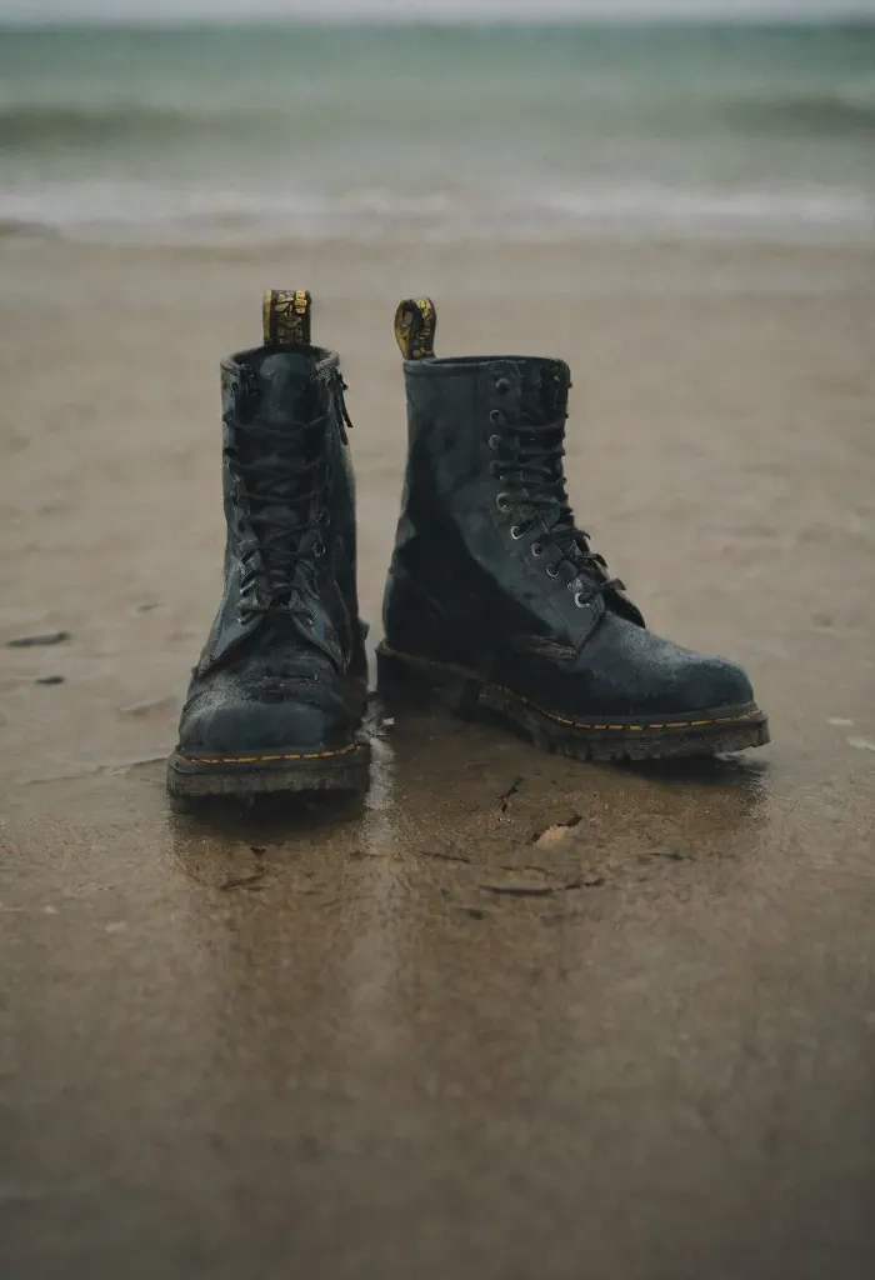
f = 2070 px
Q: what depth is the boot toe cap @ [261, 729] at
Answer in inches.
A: 44.4
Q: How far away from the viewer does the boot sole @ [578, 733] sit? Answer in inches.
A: 47.8
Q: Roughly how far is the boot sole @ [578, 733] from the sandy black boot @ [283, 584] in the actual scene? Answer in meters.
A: 0.193
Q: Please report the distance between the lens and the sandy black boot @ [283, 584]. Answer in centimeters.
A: 120.9
